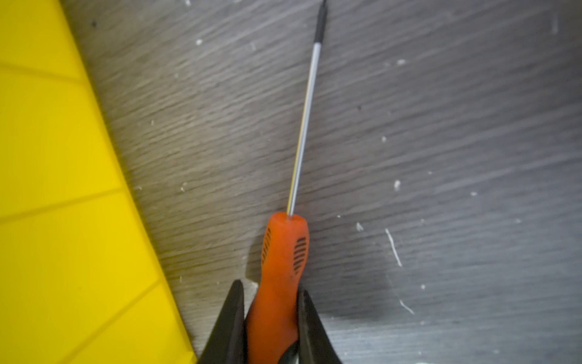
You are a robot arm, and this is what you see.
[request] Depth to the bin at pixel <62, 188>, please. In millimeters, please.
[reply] 73
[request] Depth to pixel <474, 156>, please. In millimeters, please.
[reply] 69
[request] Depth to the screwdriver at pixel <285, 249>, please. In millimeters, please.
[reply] 74
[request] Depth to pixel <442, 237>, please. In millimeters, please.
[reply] 76
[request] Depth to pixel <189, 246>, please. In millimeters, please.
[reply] 100
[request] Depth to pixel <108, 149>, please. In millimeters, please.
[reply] 93
